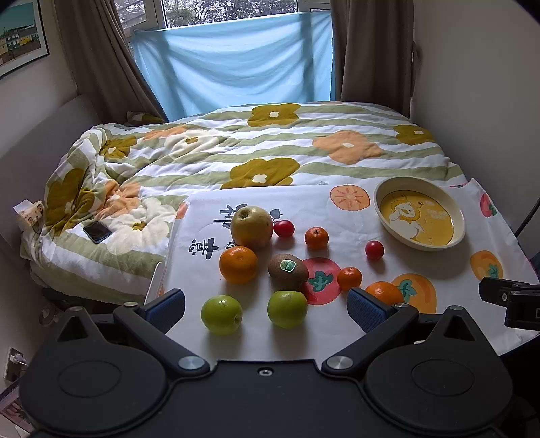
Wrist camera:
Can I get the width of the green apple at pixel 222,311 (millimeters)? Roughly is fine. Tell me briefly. Somewhere near 55 mm.
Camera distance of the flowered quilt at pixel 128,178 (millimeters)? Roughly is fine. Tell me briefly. About 1009 mm.
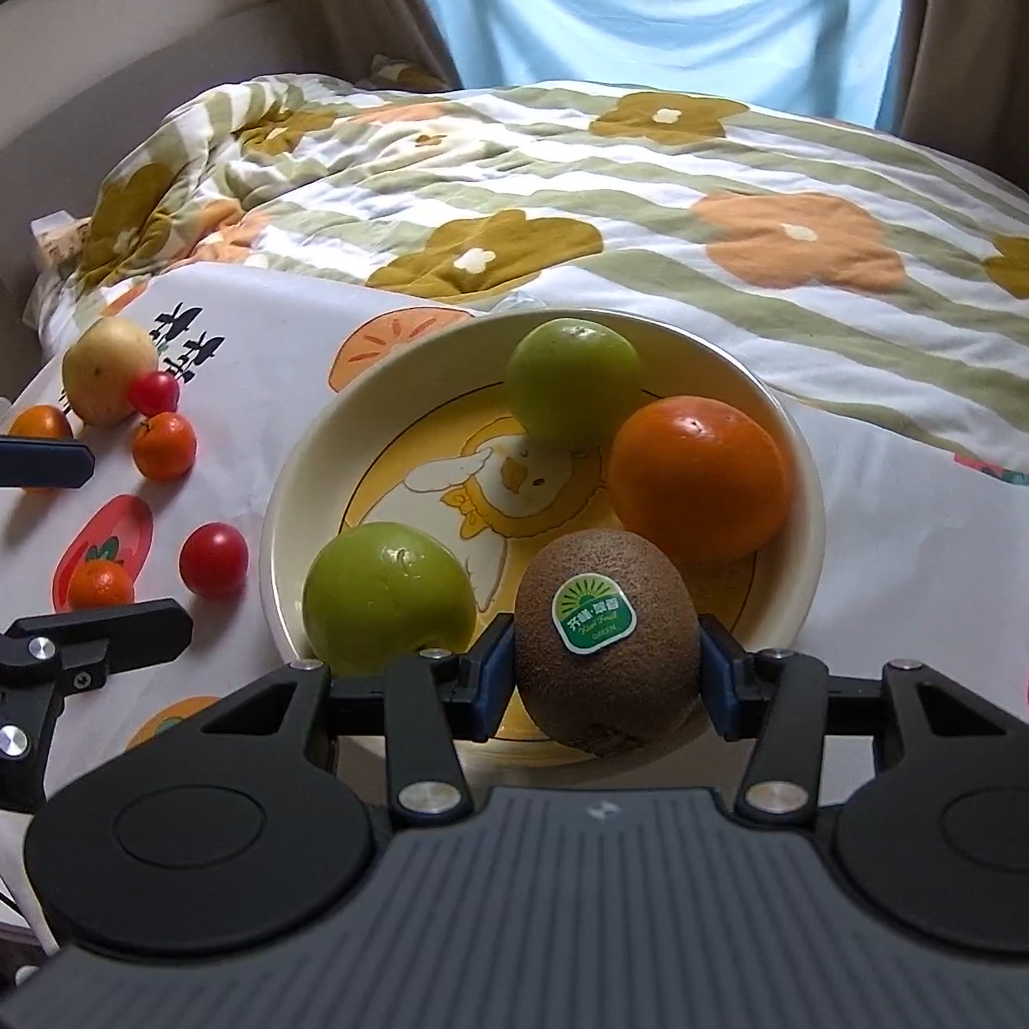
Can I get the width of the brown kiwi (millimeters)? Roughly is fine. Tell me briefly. Somewhere near 39 mm.
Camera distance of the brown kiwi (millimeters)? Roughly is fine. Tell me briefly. About 116 mm.
